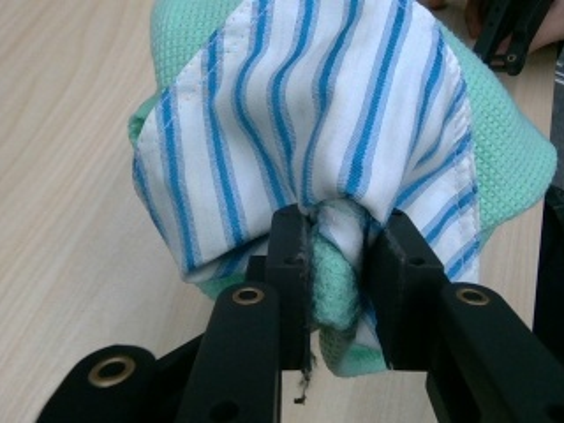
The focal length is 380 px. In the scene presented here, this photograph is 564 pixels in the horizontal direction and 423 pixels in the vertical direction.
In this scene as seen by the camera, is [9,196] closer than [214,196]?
No

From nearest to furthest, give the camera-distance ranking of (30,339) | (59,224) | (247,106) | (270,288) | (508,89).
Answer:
(270,288) < (247,106) < (30,339) < (59,224) < (508,89)

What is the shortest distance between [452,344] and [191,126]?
0.078m

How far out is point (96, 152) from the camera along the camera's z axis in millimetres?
258

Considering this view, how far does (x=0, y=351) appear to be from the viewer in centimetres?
21.2

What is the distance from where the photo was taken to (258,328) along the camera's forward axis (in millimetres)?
62

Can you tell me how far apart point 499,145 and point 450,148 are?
0.077 ft

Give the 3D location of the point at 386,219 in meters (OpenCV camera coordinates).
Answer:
(0.025, 0.002, 0.089)

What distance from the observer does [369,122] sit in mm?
84

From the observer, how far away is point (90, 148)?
10.18 inches

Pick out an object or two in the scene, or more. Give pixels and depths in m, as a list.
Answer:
- striped cloth (318, 113): 0.090 m

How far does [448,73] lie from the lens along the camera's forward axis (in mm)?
94

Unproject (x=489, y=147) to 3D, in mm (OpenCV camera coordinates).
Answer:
(62, -19, 111)

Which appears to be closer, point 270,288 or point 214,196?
point 270,288

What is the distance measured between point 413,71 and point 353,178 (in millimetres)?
31

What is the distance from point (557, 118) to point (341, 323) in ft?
4.821

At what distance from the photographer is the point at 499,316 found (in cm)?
6.3

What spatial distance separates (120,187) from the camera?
25.1 centimetres
